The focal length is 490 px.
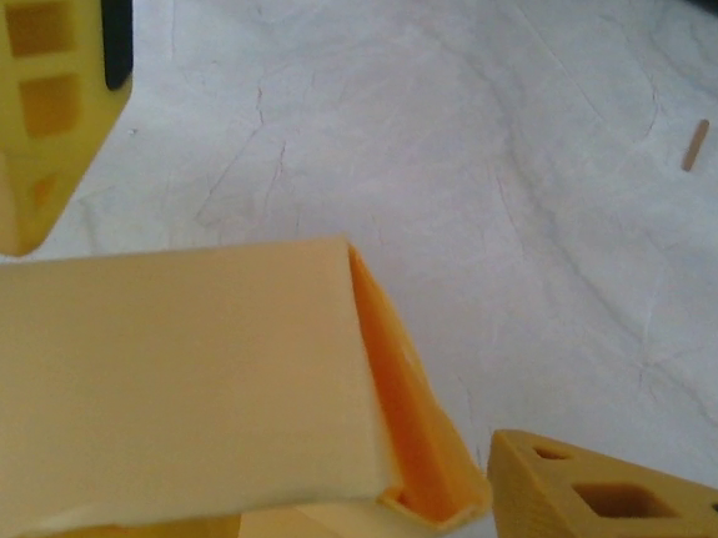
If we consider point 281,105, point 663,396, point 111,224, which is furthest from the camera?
point 281,105

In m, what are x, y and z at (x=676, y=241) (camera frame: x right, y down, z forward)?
(0.132, -0.011, 0.202)

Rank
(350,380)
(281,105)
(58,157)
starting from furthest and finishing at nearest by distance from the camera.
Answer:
(281,105) > (58,157) > (350,380)

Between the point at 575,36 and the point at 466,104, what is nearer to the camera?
the point at 466,104

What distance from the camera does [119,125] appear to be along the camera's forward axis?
0.23 m

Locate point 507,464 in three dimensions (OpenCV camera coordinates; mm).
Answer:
(25, 33, 82)

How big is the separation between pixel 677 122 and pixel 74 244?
0.28 metres

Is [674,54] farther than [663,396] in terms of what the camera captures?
Yes

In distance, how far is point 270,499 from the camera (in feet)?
0.18

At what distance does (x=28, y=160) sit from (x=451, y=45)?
0.24 meters

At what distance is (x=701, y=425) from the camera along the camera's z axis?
16.2 centimetres

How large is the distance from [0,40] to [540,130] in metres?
0.22

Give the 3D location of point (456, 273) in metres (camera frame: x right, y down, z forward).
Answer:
(0.038, 0.002, 0.191)

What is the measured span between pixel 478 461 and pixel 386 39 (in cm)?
22.3

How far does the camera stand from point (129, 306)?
0.07 meters

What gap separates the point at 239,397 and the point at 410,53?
0.809 feet

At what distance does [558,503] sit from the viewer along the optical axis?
64 mm

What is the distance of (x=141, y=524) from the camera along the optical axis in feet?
0.19

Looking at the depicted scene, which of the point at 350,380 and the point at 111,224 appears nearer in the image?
the point at 350,380

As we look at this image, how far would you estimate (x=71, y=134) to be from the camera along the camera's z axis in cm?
8.5

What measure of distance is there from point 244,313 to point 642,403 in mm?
154

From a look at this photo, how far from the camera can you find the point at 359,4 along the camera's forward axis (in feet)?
0.95

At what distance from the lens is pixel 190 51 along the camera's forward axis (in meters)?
0.26
